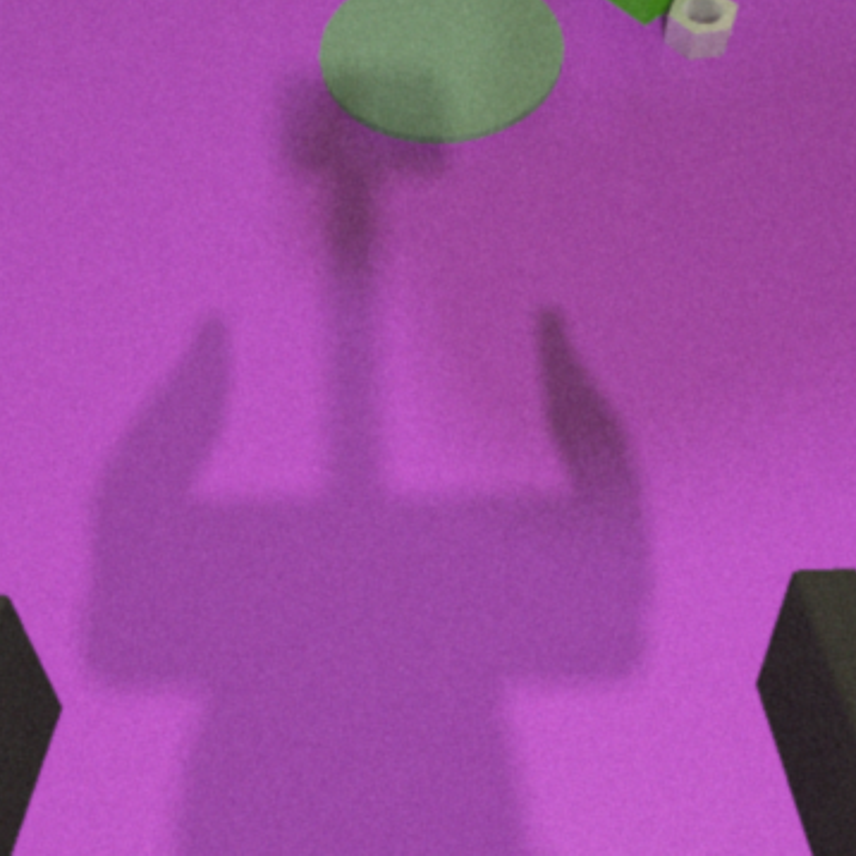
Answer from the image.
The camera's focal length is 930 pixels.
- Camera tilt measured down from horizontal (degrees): 62 degrees
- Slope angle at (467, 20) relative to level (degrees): 0 degrees
